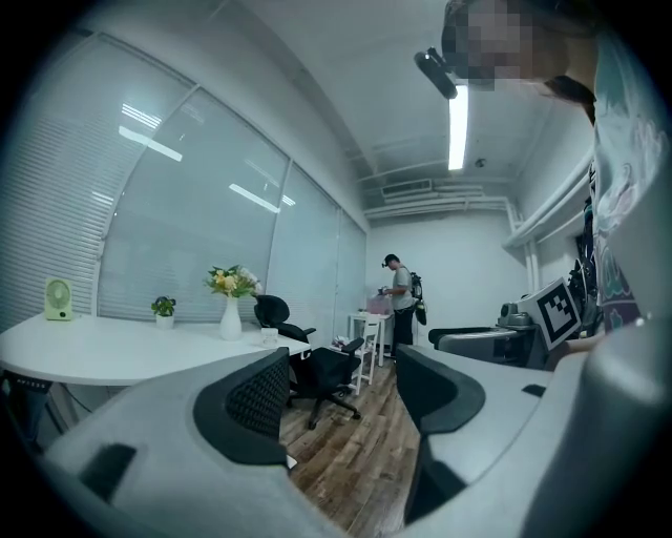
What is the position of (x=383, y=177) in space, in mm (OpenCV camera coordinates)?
(833, -1864, 2809)

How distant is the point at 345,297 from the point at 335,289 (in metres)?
0.339

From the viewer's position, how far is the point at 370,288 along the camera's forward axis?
307.9cm

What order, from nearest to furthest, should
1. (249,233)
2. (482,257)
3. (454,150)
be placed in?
(249,233) → (454,150) → (482,257)

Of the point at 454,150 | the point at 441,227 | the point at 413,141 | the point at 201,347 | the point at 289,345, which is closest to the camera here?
the point at 201,347

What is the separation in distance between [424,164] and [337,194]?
1.462 m

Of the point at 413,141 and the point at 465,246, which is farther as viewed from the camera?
the point at 465,246

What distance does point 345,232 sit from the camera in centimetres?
245.3

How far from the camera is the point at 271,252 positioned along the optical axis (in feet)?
4.107

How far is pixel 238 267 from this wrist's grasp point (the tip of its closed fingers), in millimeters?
760

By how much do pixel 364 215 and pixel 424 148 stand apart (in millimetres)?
1662

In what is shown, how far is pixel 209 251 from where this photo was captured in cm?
81.2

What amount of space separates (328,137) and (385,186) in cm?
127.4

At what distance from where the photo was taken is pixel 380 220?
333.8 centimetres

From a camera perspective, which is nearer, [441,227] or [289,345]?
[289,345]

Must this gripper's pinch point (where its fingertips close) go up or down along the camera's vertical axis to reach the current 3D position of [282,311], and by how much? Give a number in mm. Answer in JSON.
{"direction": "down", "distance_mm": 172}

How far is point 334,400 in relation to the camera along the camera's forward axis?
44.83 inches

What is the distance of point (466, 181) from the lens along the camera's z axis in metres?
2.195

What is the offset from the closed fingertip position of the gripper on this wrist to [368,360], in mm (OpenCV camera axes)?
(401, 1339, 2134)

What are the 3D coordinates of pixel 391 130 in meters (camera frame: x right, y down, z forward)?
(0.739, -2.100, 1.849)

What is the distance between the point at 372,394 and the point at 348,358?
2.487 ft

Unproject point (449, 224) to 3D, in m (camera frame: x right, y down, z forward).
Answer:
(2.104, -0.912, 2.666)

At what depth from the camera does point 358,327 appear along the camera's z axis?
2.483m

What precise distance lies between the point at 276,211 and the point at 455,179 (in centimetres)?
302.5

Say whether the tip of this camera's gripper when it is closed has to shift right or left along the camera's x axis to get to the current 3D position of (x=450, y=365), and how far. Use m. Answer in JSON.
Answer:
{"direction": "right", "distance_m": 0.037}

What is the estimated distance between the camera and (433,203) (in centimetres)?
248.5

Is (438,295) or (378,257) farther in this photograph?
(378,257)
